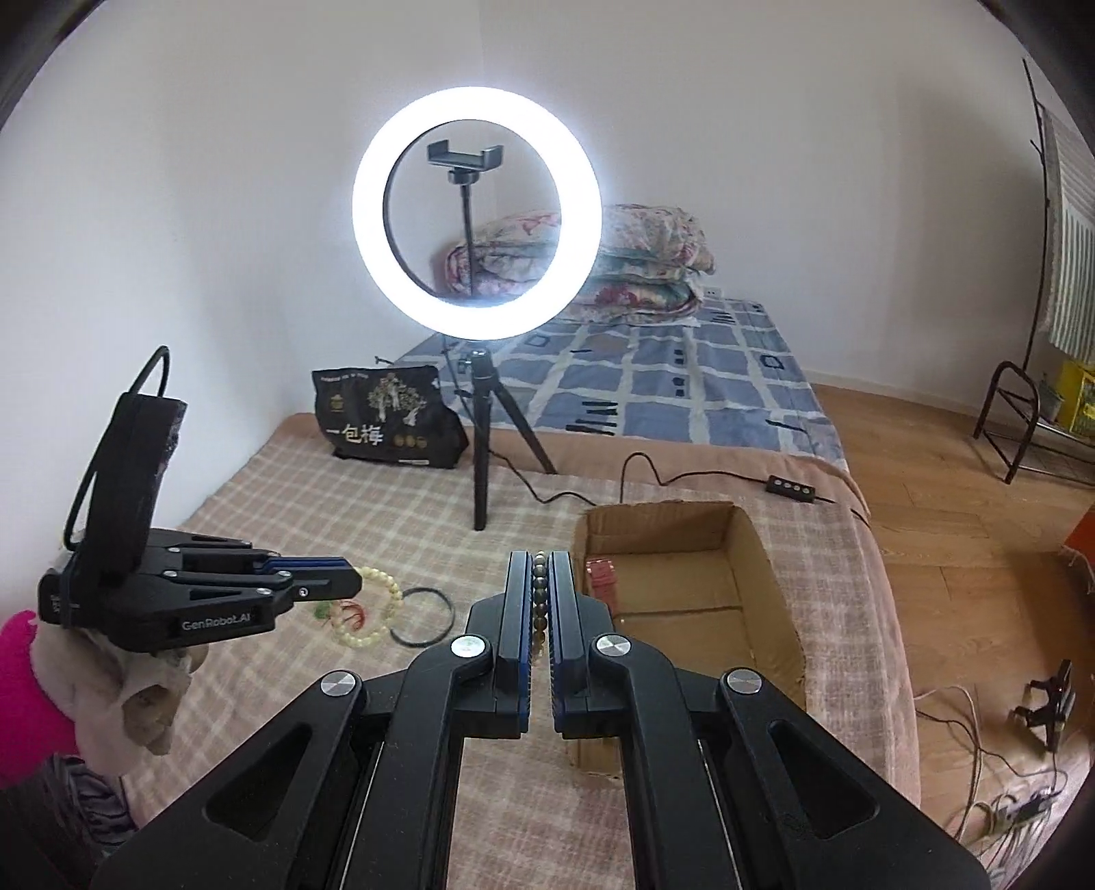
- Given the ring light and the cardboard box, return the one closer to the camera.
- the ring light
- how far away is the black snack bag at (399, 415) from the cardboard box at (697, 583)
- 43.6 centimetres
